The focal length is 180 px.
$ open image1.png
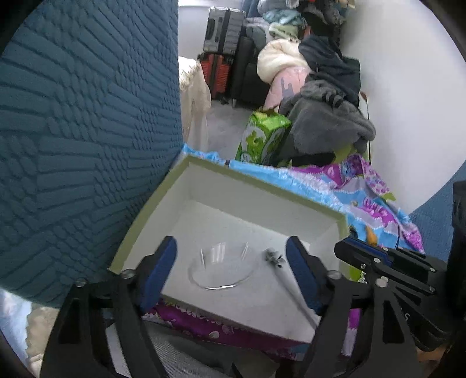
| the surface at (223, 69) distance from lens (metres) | 1.174 |
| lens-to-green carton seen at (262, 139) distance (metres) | 0.685 |
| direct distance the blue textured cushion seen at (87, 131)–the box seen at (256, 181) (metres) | 0.201 |
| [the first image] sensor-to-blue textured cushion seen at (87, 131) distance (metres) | 0.102 |
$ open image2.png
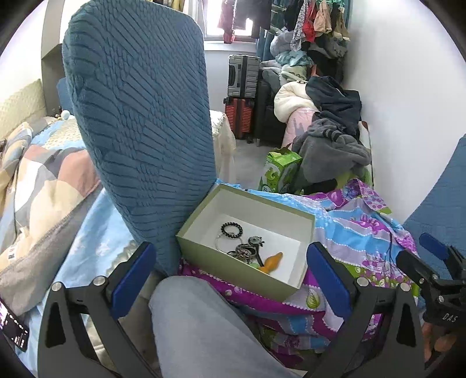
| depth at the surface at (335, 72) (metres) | 1.015 |
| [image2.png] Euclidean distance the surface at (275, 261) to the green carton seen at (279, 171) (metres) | 0.560 |
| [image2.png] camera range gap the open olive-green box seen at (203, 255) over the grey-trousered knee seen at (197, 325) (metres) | 0.140 |
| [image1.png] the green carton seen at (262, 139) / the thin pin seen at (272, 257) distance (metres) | 0.521 |
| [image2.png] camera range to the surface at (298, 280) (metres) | 0.261 |
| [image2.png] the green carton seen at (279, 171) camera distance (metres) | 0.854 |
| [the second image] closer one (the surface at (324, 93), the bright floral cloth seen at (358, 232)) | bright floral cloth seen at (358, 232) |
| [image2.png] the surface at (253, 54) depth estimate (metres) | 1.544 |
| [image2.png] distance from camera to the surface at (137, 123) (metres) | 0.198 |
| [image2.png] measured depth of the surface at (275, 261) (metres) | 0.376 |
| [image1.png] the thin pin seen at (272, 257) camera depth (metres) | 0.272 |
